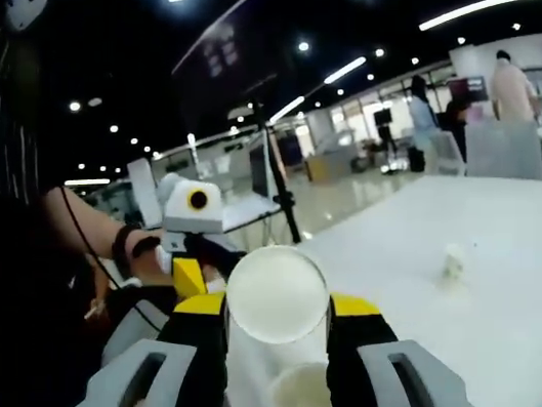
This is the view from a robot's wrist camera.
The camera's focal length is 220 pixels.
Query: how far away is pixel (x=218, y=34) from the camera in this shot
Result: 57.7 centimetres
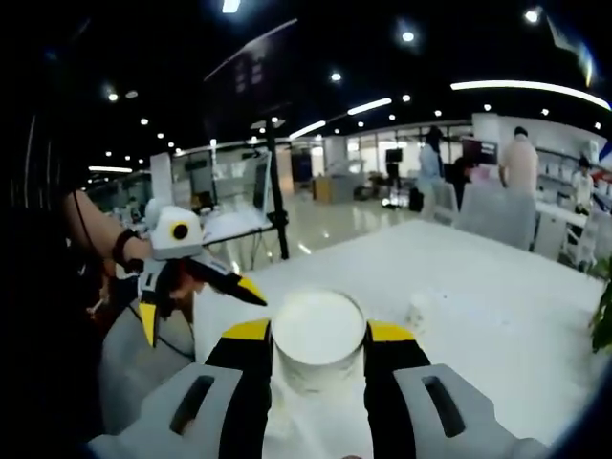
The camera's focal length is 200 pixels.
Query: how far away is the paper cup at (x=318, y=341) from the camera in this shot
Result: 9.4 centimetres
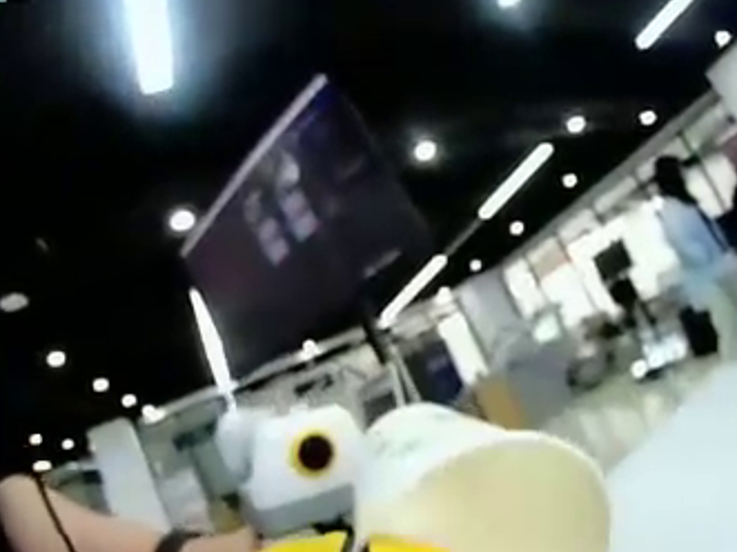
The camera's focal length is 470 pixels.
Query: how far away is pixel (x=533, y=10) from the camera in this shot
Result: 274.5 centimetres
